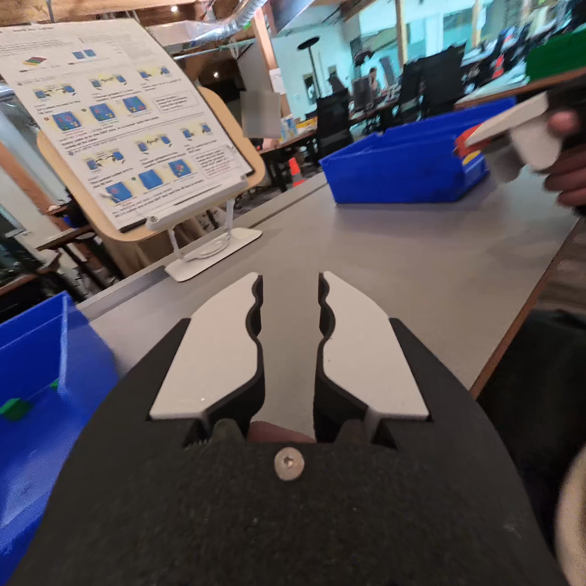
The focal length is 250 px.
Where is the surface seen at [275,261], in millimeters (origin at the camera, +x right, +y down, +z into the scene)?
(-32, -56, 443)

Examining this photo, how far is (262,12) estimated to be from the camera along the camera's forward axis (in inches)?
184.19

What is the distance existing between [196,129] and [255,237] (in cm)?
23.8

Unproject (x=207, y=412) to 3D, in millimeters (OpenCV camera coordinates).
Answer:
(-22, 30, 62)

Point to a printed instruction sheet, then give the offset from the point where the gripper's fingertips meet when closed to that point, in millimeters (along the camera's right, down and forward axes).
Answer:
[117,117], offset (-314, -306, 299)

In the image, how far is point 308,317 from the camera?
0.953ft

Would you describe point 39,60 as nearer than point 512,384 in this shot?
No

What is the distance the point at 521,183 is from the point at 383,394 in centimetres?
49.6

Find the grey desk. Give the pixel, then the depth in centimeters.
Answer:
[396,263], 32.0 centimeters

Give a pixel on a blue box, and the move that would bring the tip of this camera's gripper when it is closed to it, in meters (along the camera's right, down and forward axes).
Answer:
[47,355], offset (-0.344, 0.097, 0.203)

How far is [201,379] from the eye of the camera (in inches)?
2.76

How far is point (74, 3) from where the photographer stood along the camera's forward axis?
11.066ft

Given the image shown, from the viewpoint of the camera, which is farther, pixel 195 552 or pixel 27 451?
pixel 27 451

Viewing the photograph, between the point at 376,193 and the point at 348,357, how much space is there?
49.2 cm

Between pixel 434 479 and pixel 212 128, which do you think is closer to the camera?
pixel 434 479

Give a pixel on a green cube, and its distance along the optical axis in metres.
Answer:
(14, 409), 0.306 metres

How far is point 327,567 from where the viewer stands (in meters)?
0.037

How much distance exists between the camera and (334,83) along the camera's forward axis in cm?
361.0

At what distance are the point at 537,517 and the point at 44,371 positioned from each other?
0.579 meters

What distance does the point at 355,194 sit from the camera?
20.99 inches

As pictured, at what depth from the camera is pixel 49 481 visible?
0.223 m
